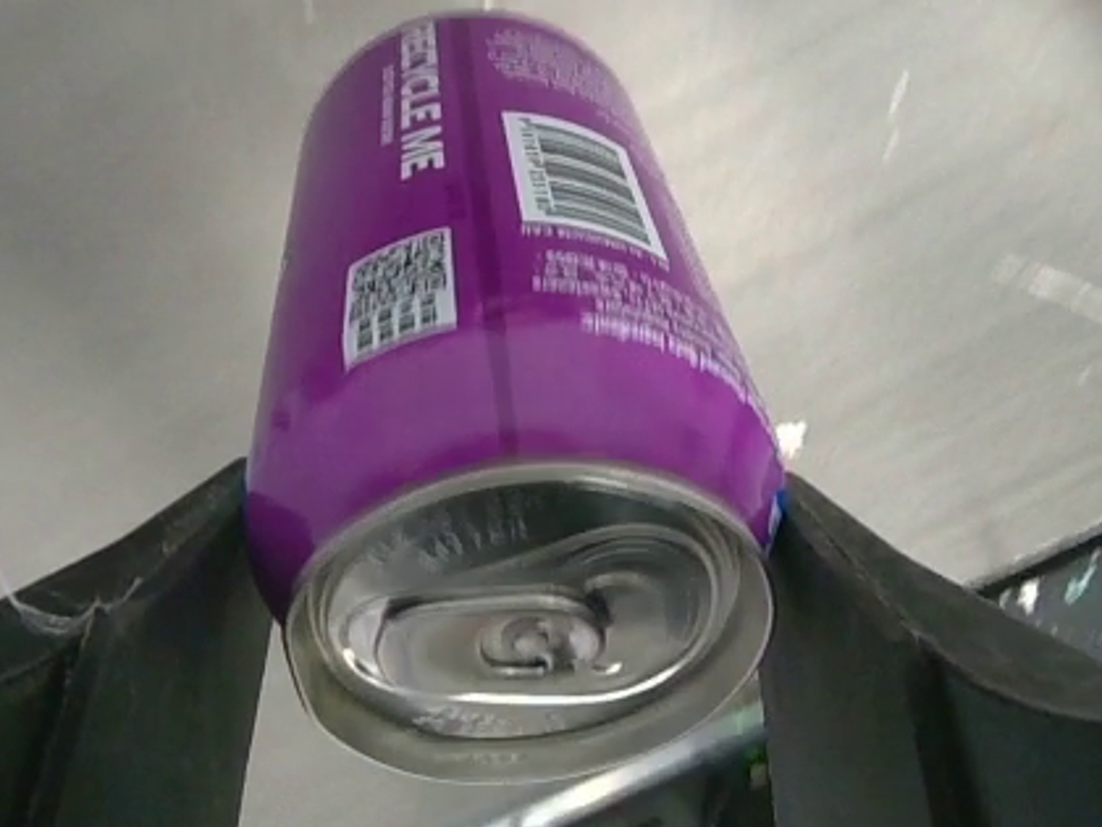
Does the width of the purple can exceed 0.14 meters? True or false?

False

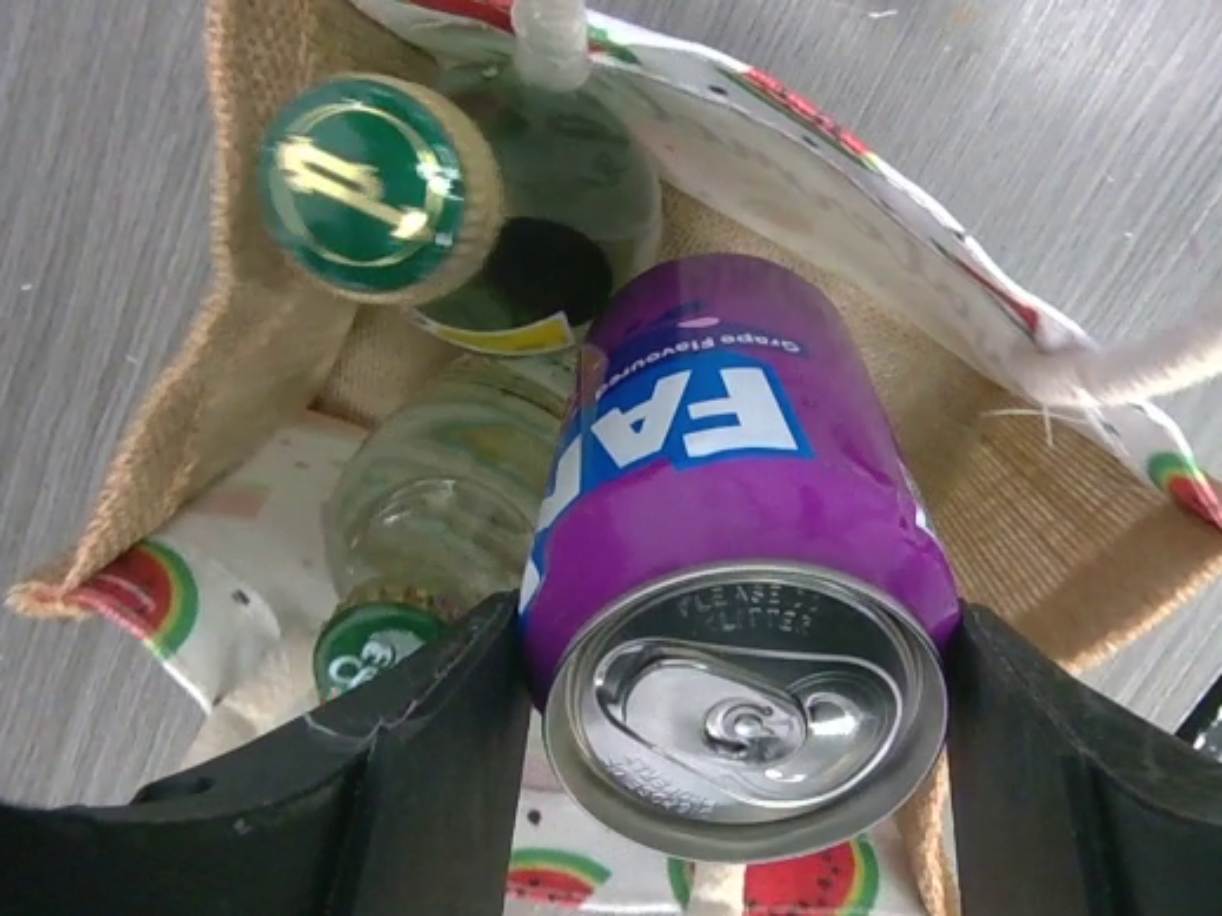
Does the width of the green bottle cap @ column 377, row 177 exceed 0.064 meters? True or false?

False

